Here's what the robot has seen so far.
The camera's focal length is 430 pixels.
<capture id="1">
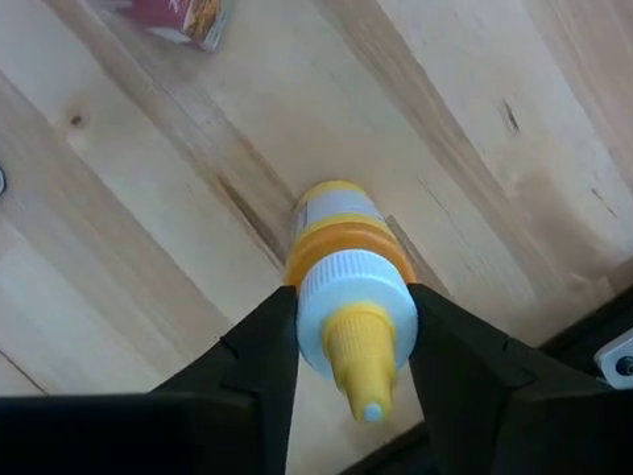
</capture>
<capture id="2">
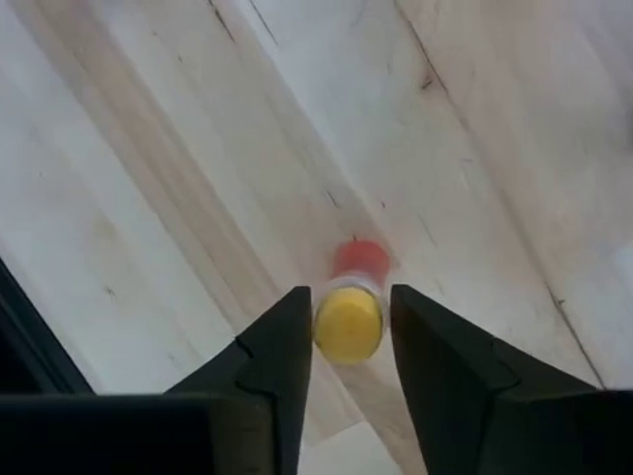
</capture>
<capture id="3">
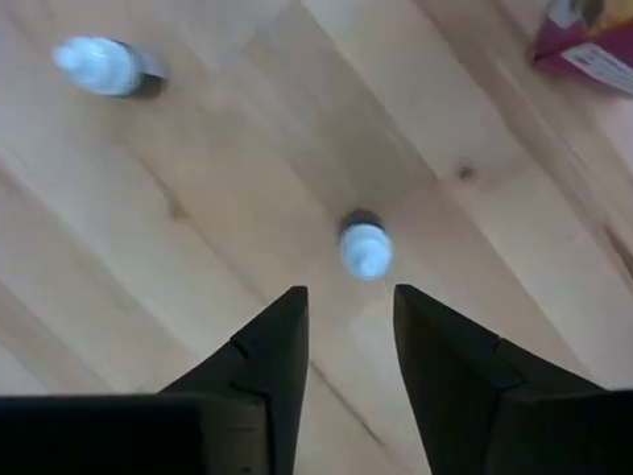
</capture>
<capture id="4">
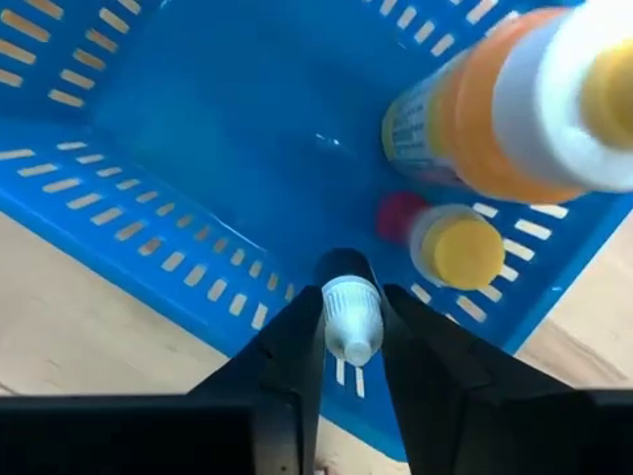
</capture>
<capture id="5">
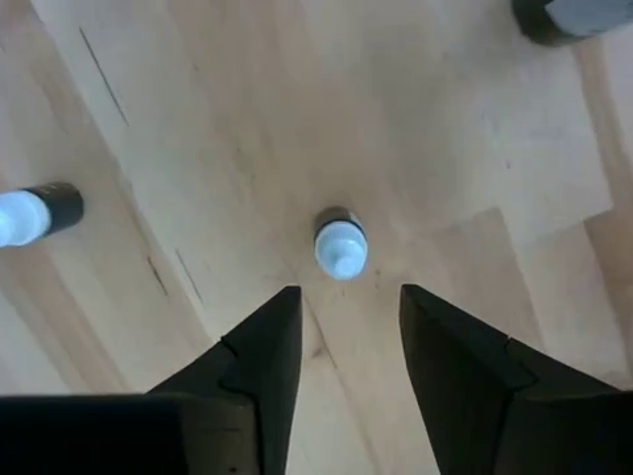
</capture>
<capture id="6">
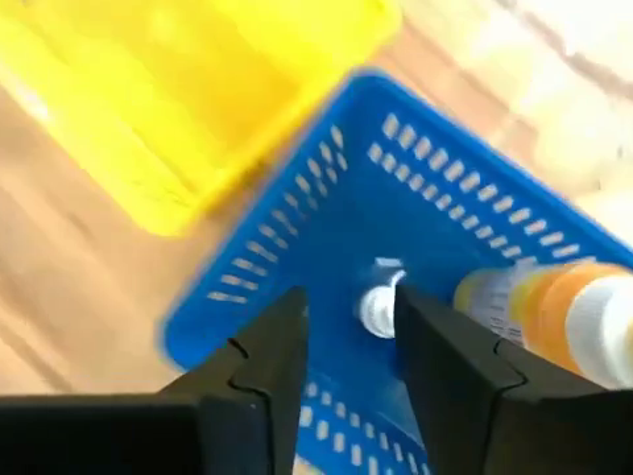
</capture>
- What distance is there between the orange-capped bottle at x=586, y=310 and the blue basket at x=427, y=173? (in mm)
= 82
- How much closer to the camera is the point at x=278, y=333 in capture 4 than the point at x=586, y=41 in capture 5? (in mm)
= 80
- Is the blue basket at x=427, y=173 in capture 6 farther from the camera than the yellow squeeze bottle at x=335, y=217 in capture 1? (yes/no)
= yes
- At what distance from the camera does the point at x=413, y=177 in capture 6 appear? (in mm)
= 182
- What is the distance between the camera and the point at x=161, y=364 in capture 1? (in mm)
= 201
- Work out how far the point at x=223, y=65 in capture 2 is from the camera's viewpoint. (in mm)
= 153
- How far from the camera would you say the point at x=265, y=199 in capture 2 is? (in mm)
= 159
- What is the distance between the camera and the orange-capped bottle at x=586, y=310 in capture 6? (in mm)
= 105
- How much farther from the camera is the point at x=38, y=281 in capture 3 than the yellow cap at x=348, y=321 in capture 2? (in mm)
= 98
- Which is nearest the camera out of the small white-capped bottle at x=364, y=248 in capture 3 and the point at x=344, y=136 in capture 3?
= small white-capped bottle at x=364, y=248 in capture 3
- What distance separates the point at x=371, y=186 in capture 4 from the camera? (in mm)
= 155
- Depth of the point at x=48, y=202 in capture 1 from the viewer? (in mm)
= 180
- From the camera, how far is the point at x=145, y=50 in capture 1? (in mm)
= 165
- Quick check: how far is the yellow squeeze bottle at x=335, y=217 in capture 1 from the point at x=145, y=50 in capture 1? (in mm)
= 106
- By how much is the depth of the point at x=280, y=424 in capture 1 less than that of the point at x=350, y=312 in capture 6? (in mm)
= 111
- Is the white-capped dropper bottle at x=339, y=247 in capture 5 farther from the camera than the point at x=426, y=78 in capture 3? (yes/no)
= no
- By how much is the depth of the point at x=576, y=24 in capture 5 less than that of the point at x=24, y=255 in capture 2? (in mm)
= 46
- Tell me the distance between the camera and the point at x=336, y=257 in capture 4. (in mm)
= 135
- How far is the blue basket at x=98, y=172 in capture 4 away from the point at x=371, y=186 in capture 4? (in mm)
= 90
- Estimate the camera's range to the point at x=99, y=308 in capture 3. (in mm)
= 194
